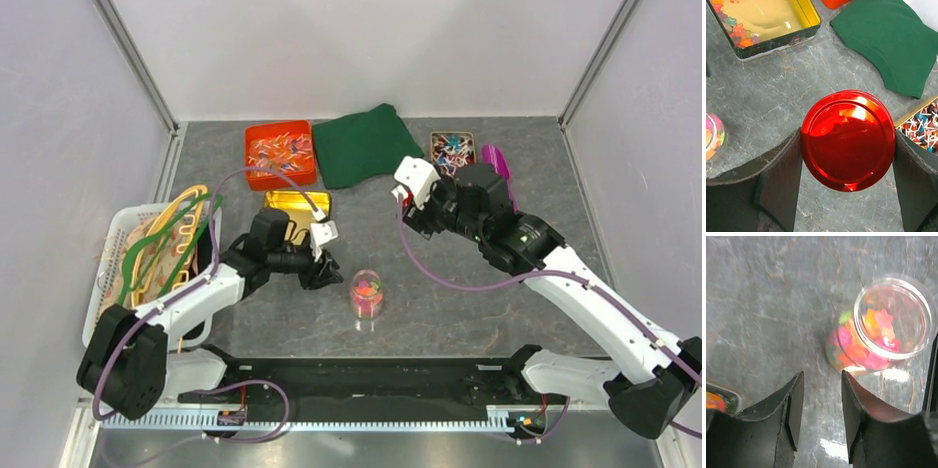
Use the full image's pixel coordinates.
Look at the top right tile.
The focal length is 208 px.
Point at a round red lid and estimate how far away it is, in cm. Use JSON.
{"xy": [847, 121], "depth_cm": 13.3}
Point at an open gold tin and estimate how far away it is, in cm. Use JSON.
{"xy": [762, 10], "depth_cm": 41.7}
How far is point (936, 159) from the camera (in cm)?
9.2
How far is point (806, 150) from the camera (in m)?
0.14
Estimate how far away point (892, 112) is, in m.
0.50
